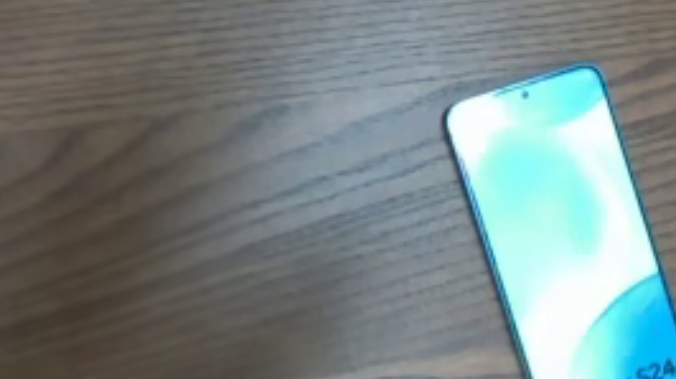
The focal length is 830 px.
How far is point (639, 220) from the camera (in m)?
0.377
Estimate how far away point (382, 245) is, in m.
0.365
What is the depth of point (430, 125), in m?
0.370
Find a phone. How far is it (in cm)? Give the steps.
Location: (537, 143)
Endpoints: (493, 275), (646, 227)
Apparent span = √((646 - 493)² + (275 - 227)²) = 160 px
Real span ≈ 7.4 cm
Depth = focal length · real span / apparent span = 830 · 7.4 / 160 = 38.4 cm
